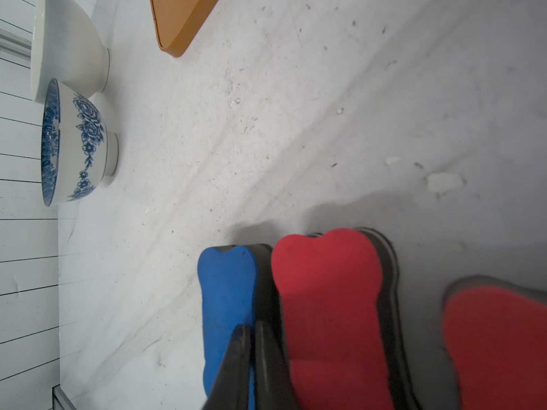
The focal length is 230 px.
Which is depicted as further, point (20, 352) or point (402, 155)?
point (20, 352)

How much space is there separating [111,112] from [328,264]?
312 millimetres

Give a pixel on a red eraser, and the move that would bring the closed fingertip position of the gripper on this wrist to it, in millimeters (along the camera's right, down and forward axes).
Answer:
[327,301], offset (25, -23, -22)

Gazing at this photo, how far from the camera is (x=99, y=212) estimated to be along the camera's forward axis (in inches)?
11.05

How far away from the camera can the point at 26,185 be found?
473 millimetres

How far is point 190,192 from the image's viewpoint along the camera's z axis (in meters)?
0.157

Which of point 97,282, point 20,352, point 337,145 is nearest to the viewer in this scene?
point 337,145

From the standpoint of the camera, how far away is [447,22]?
7.6 cm

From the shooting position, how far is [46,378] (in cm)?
43.3

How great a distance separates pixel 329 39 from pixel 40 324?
2.274 ft

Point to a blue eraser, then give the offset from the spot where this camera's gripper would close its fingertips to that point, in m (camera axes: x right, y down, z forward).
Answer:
(227, 291), offset (-0.011, -0.017, 0.002)

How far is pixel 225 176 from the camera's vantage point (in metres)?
0.136

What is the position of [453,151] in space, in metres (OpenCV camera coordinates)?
(0.054, -0.015, 0.074)

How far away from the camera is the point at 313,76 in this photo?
4.05 inches

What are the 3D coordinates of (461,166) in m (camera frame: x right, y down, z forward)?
(0.055, -0.011, 0.073)

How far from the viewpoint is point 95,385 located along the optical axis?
0.273m

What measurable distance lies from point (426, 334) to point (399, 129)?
0.063m

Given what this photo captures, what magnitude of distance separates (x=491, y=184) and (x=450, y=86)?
30mm

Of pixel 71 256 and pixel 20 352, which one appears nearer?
pixel 71 256
